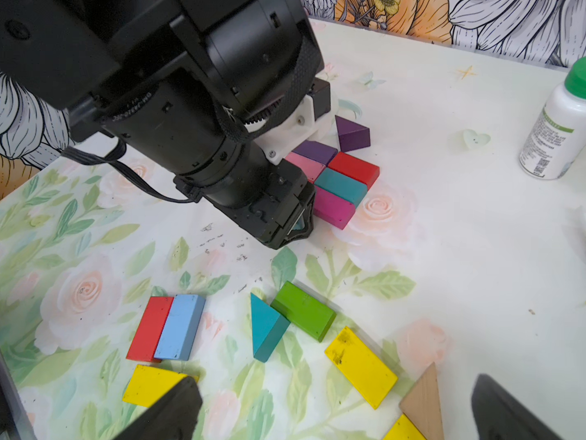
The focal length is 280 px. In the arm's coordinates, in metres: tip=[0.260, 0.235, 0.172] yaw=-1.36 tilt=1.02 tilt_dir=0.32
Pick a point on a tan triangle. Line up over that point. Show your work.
Tan triangle: at (419, 404)
Spot straight below the gripper: (367, 402)
Offset right in the picture ≈ 0.039 m
Offset up in the picture ≈ -0.002 m
Picture right, in the arm's axes = (cos(yaw), sin(yaw)) = (cos(-1.36), sin(-1.36)) = (0.209, -0.978)
Picture up, in the arm's axes = (-sin(yaw), cos(yaw)) = (0.978, 0.209)
Move = offset right × picture right + offset up × picture up = 0.039 × (0.209, -0.978) + (-0.002) × (0.978, 0.209) = (0.006, -0.039) m
Target = tip + move = (0.260, 0.235) + (0.006, -0.039) = (0.266, 0.196) m
Length of the move = √(0.006² + (-0.039)²) = 0.039 m
Lined up before moving (within 0.02 m)? 0.039 ≥ 0.02, so no
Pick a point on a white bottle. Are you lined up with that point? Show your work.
White bottle: at (580, 102)
Spot straight below the gripper: (367, 402)
Offset right in the picture ≈ 0.205 m
Offset up in the picture ≈ 0.211 m
Picture right, in the arm's axes = (cos(yaw), sin(yaw)) = (cos(-1.36), sin(-1.36)) = (0.209, -0.978)
Picture up, in the arm's axes = (-sin(yaw), cos(yaw)) = (0.978, 0.209)
Move = offset right × picture right + offset up × picture up = 0.205 × (0.209, -0.978) + 0.211 × (0.978, 0.209) = (0.249, -0.156) m
Target = tip + move = (0.260, 0.235) + (0.249, -0.156) = (0.509, 0.079) m
Length of the move = √(0.249² + (-0.156)²) = 0.294 m
Lined up (within 0.02 m)? 0.294 ≥ 0.02, so no
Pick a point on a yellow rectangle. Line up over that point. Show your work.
Yellow rectangle: at (348, 353)
Spot straight below the gripper: (367, 402)
Offset right in the picture ≈ -0.014 m
Offset up in the picture ≈ 0.034 m
Picture right, in the arm's axes = (cos(yaw), sin(yaw)) = (cos(-1.36), sin(-1.36)) = (0.209, -0.978)
Picture up, in the arm's axes = (-sin(yaw), cos(yaw)) = (0.978, 0.209)
Move = offset right × picture right + offset up × picture up = -0.014 × (0.209, -0.978) + 0.034 × (0.978, 0.209) = (0.030, 0.021) m
Target = tip + move = (0.260, 0.235) + (0.030, 0.021) = (0.290, 0.256) m
Length of the move = √(0.030² + 0.021²) = 0.037 m
Lined up before moving (within 0.02 m)? 0.037 ≥ 0.02, so no
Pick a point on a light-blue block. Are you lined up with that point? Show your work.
Light-blue block: at (176, 340)
Spot straight below the gripper: (367, 402)
Offset right in the picture ≈ -0.182 m
Offset up in the picture ≈ 0.046 m
Picture right, in the arm's axes = (cos(yaw), sin(yaw)) = (cos(-1.36), sin(-1.36)) = (0.209, -0.978)
Picture up, in the arm's axes = (-sin(yaw), cos(yaw)) = (0.978, 0.209)
Move = offset right × picture right + offset up × picture up = -0.182 × (0.209, -0.978) + 0.046 × (0.978, 0.209) = (0.007, 0.188) m
Target = tip + move = (0.260, 0.235) + (0.007, 0.188) = (0.267, 0.423) m
Length of the move = √(0.007² + 0.188²) = 0.188 m
Lined up (within 0.02 m)? 0.188 ≥ 0.02, so no
